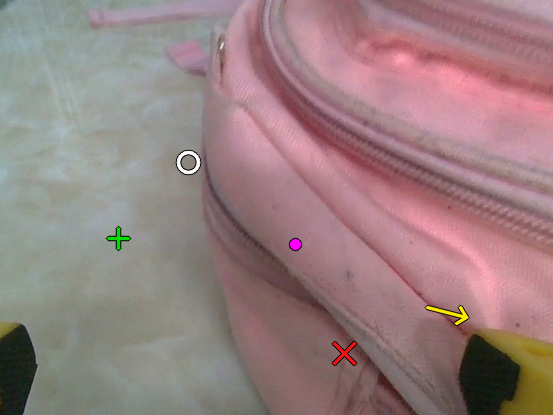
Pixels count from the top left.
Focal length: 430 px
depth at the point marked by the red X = 121 mm
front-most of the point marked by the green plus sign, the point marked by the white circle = the point marked by the green plus sign
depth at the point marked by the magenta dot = 118 mm
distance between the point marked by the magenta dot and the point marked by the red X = 33 mm
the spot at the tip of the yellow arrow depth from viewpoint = 105 mm
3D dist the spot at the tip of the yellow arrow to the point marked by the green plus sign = 143 mm
